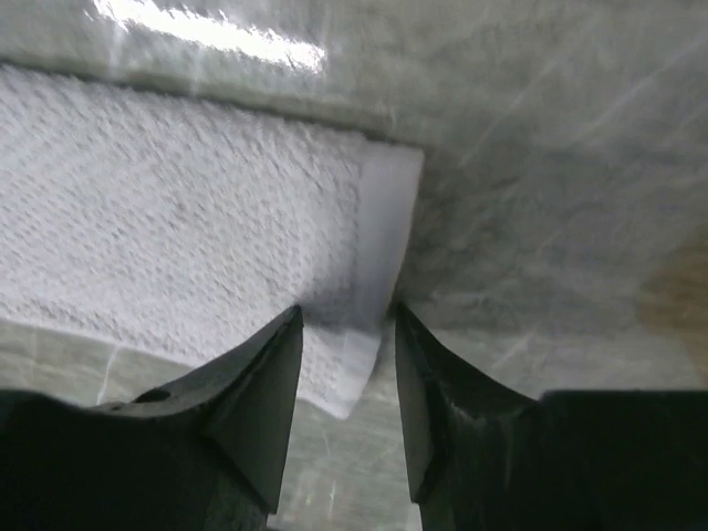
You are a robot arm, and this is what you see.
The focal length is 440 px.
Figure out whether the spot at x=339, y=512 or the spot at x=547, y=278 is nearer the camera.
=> The spot at x=547, y=278.
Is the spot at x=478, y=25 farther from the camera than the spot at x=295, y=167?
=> No.
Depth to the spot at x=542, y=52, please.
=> Approximately 3.4 inches.
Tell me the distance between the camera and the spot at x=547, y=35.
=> Approximately 3.3 inches.
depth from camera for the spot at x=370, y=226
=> Approximately 4.7 inches.
